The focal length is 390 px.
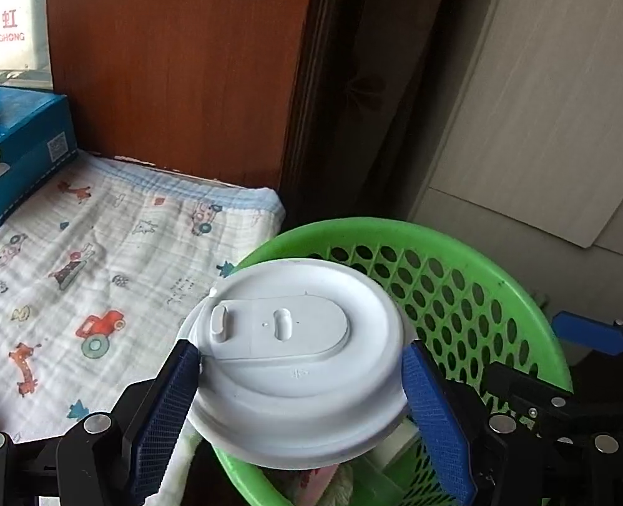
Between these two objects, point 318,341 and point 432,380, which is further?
point 318,341

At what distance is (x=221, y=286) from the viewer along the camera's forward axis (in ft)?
0.484

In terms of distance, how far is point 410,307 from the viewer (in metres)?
0.368

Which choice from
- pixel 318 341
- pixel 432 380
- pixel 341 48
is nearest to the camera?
pixel 432 380

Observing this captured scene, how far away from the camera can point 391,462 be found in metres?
0.357

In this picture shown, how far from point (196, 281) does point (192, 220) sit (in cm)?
7.4

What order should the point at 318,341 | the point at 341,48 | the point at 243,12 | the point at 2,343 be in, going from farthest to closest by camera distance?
the point at 341,48, the point at 243,12, the point at 2,343, the point at 318,341

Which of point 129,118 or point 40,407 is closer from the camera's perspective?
point 40,407

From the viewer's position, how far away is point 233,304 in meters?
0.138

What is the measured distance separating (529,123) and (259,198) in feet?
1.400

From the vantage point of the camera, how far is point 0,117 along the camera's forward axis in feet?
1.001

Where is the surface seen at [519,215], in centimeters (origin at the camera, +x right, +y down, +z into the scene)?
(36.6, -6.5, 60.7)

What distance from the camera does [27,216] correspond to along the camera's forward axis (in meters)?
0.325

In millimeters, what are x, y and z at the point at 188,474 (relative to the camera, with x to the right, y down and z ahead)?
(-75, 137, 201)

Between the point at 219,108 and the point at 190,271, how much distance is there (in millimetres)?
161

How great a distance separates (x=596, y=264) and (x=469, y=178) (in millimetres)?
371

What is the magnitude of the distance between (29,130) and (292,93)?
0.280 metres

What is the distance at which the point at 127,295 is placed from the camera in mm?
285

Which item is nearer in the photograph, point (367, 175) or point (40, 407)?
point (40, 407)

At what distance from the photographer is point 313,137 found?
0.430 metres

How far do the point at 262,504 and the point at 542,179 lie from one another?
2.016 ft

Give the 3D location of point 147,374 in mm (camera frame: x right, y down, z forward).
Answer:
(-114, 85, 242)

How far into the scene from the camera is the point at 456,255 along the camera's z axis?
0.322 metres
